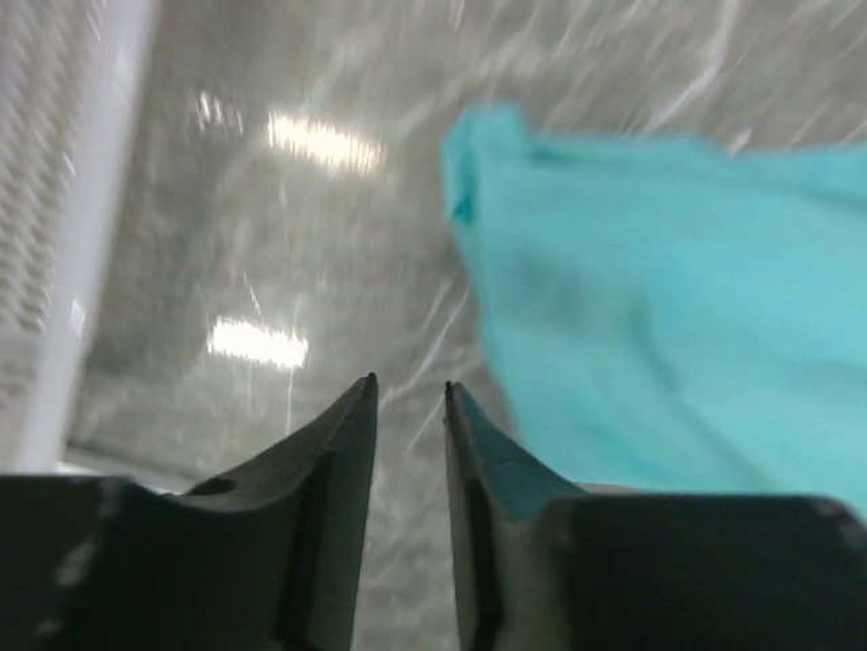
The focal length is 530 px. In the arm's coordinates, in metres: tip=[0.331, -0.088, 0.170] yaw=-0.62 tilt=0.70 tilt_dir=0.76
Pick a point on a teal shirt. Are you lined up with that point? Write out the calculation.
Teal shirt: pixel (650, 300)
Where the gripper would land if lowered straight down: (380, 307)
Gap right in the image ~ 0.154 m
Gap up in the image ~ 0.005 m
Image right, in the arm's axes = (cos(yaw), sin(yaw)) = (cos(-0.62), sin(-0.62)) = (0.814, -0.581)
Image up, in the arm's axes = (-sin(yaw), cos(yaw)) = (0.581, 0.814)
Move = gap right * image right + gap up * image up = 0.154 * (0.814, -0.581) + 0.005 * (0.581, 0.814) = (0.128, -0.085) m
Target = tip + move = (0.331, -0.088) + (0.128, -0.085) = (0.459, -0.173) m
Distance to move = sqrt(0.128**2 + (-0.085)**2) = 0.154 m
Lined up (within 0.02 m)? 0.154 >= 0.02, so no
